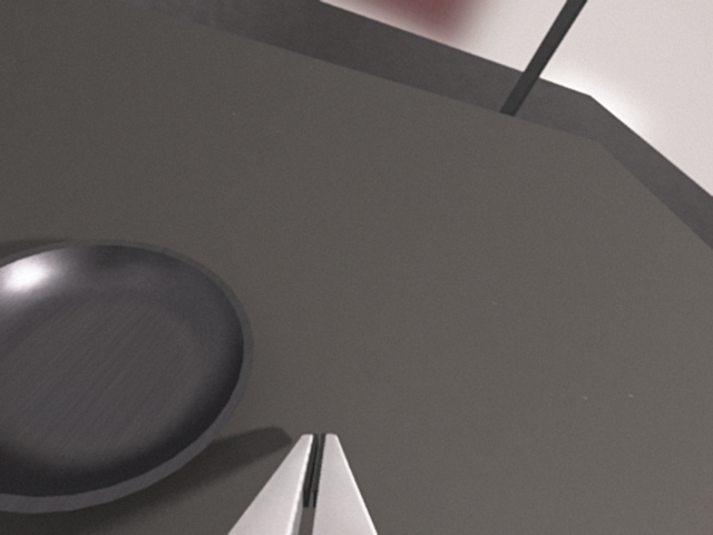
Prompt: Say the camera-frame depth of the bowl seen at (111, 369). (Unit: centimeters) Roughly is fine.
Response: ~12 centimeters

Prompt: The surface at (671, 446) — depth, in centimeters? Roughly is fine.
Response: ~18 centimeters

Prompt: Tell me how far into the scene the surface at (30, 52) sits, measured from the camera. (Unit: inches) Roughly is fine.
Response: ~9 inches

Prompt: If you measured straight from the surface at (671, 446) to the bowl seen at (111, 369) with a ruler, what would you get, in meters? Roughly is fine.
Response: ~0.23 meters

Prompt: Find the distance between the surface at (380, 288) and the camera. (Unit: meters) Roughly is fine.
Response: ~0.19 meters

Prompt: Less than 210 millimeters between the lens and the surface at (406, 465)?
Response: Yes

